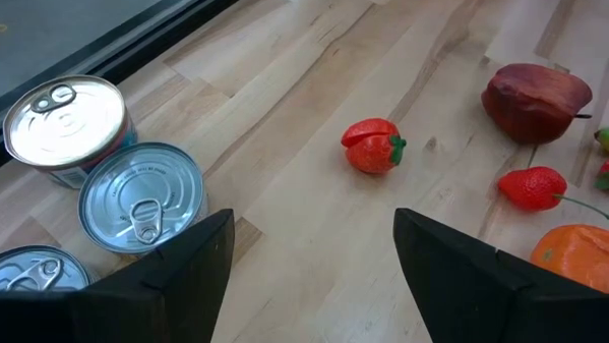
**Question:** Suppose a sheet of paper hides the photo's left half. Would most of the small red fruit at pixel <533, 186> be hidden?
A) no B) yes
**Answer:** A

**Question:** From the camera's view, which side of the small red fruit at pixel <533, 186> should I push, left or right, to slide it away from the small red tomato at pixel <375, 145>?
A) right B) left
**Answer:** B

